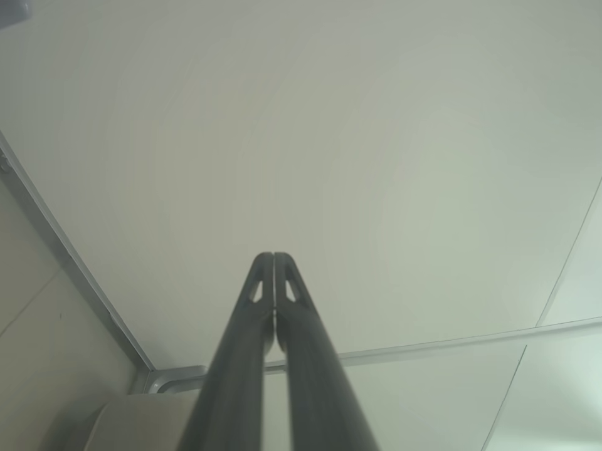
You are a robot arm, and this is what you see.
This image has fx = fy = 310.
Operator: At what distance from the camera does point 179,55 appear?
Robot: About 47.9cm.
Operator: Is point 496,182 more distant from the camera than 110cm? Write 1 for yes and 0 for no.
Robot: 0
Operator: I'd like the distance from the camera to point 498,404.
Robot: About 111.3cm.
